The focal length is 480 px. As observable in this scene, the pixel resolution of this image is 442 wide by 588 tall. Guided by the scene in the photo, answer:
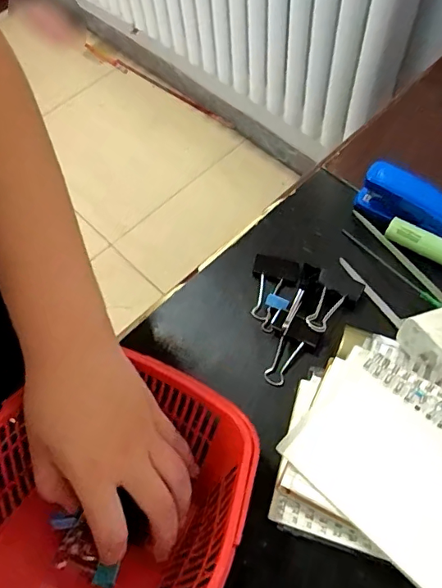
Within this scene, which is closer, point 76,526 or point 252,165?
point 76,526

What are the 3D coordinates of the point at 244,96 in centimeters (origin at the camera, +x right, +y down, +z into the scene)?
(6.4, -52.9, 126.4)

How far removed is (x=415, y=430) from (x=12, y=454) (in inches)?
10.43

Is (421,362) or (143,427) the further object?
(421,362)

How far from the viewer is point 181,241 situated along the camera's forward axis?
1.447 meters

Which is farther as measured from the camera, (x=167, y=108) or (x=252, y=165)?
(x=167, y=108)

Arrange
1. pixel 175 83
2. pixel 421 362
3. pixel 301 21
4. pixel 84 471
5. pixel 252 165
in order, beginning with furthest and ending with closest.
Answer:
pixel 175 83, pixel 252 165, pixel 301 21, pixel 421 362, pixel 84 471

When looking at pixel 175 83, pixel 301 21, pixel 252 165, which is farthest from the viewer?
pixel 175 83

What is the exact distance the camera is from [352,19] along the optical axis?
0.978 m

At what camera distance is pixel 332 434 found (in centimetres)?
33.1

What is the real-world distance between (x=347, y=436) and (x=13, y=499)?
229 mm

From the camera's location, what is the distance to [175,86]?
1.659m

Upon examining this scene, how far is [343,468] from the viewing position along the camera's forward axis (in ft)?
1.049

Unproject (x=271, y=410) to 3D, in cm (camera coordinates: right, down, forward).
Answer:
(4.2, 9.7, 40.3)

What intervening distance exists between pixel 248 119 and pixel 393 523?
1393mm

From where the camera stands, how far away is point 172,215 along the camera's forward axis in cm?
148.6

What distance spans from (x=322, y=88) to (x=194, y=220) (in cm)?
52.0

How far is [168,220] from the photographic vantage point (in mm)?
1486

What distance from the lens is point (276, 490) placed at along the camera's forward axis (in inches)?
13.77

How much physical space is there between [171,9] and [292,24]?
1.292 feet

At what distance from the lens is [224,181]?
1.422m

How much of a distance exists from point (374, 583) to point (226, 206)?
1.169 m

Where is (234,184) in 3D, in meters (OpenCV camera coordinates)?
(0.039, -0.322, 1.398)
